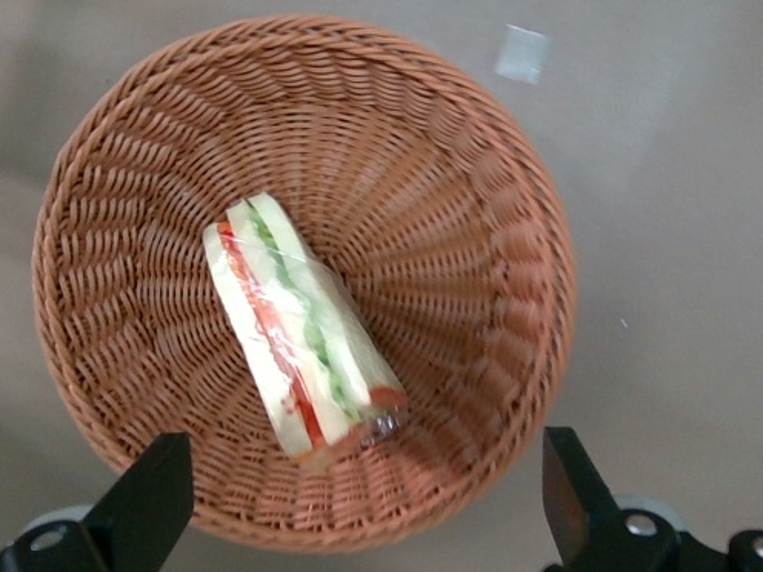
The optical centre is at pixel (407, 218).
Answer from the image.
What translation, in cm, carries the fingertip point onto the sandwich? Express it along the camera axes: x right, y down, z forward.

(-3.9, 0.0, 11.9)

